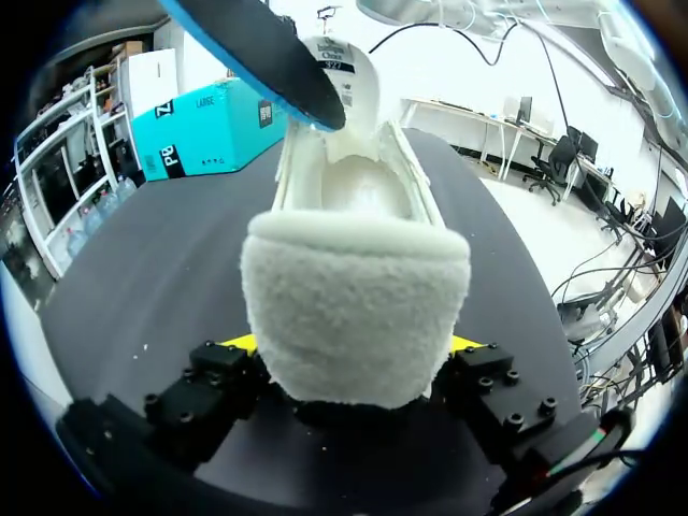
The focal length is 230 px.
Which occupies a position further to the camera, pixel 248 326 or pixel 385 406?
pixel 248 326

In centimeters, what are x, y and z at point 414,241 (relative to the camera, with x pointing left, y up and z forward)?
(-1.4, 0.2, 4.6)

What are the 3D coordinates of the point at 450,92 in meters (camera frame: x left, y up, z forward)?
(-1.338, 2.104, 2.211)

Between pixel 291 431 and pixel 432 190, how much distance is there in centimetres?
30.0

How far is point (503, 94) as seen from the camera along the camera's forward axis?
6.488 feet

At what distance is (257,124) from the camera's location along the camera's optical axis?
34.5cm

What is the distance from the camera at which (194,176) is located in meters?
0.326

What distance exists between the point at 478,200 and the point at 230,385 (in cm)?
33.4

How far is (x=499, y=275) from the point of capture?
0.176 metres

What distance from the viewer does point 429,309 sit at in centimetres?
4.9

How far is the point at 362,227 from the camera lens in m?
0.046

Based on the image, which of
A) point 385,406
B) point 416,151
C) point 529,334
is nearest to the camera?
point 385,406

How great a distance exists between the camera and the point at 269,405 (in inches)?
3.93

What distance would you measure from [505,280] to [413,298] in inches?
7.11

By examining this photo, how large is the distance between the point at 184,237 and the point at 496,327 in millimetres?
312

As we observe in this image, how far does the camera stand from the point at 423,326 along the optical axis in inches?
2.00

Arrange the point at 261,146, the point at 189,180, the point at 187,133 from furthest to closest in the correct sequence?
the point at 261,146 → the point at 189,180 → the point at 187,133

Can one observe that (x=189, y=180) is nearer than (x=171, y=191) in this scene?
No

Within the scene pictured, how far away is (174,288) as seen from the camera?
15.4 centimetres

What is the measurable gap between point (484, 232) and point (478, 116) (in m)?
2.605

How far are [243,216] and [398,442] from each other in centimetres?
24.7

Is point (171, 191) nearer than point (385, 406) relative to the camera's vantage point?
No

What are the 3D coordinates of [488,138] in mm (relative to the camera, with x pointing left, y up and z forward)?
(-2014, 1658, 2514)
